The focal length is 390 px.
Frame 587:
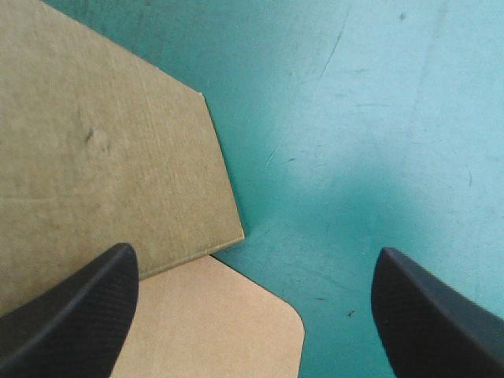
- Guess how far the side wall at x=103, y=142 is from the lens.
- 145 mm
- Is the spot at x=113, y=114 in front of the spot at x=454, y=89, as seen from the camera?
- yep
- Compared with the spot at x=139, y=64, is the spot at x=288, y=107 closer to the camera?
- nope
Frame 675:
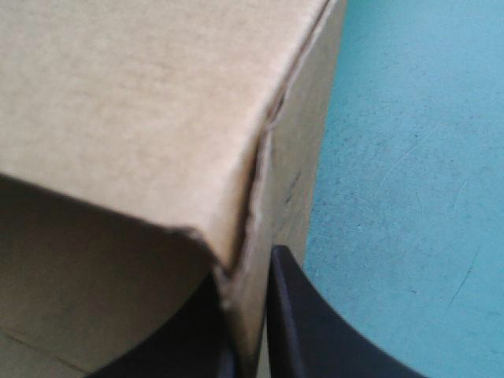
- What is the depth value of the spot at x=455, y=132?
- 295 mm
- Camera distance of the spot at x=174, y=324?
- 76 mm
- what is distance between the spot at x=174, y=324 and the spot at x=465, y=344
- 201 mm
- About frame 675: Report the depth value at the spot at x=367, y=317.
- 226 mm
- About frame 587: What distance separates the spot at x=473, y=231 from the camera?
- 218 mm
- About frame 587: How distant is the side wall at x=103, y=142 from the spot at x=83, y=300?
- 72 mm
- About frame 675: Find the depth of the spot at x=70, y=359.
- 213 mm
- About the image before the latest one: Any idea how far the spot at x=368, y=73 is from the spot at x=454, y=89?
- 48 mm
